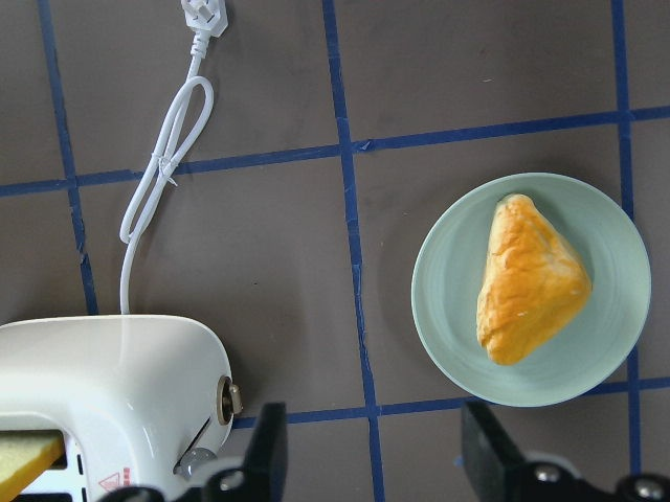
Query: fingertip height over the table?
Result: Approx. 27.6 centimetres.
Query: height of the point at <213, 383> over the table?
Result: Approx. 5.8 centimetres.
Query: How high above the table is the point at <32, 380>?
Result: Approx. 15.2 centimetres.
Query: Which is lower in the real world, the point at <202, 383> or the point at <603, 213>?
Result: The point at <603, 213>.
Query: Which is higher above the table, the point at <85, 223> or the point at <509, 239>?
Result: The point at <509, 239>.
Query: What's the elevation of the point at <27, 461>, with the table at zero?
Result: Approx. 18.3 centimetres.
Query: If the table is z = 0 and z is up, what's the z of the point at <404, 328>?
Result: Approx. 0.0 centimetres.
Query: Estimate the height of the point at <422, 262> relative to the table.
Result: Approx. 1.8 centimetres.
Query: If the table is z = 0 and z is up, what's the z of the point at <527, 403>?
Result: Approx. 2.1 centimetres.
